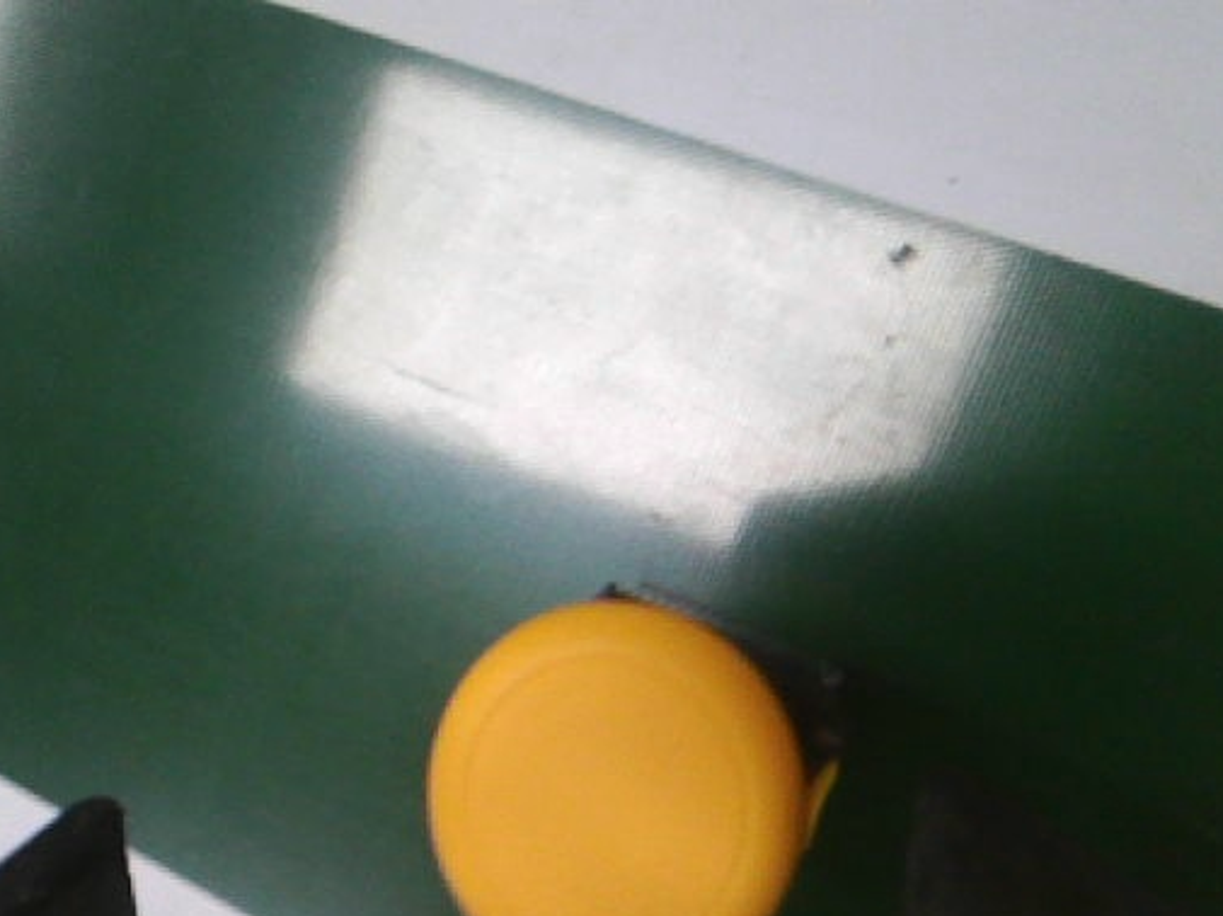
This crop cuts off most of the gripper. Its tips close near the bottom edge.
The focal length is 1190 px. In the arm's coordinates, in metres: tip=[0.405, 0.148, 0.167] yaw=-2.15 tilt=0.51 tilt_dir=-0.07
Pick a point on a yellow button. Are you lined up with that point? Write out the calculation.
Yellow button: at (618, 793)
Where the gripper would land: (550, 874)
Offset right in the picture ≈ 0.008 m
Offset up in the picture ≈ 0.009 m
Picture right, in the arm's axes = (cos(yaw), sin(yaw)) = (cos(-2.15), sin(-2.15)) = (-0.547, -0.837)
Picture up, in the arm's axes = (-sin(yaw), cos(yaw)) = (0.837, -0.547)
Move = offset right × picture right + offset up × picture up = 0.008 × (-0.547, -0.837) + 0.009 × (0.837, -0.547) = (0.003, -0.012) m
Goal = tip + move = (0.405, 0.148) + (0.003, -0.012) = (0.408, 0.136) m
Distance to move = √(0.003² + (-0.012)²) = 0.012 m
Lined up (within 0.02 m)? 0.012 < 0.02, so yes
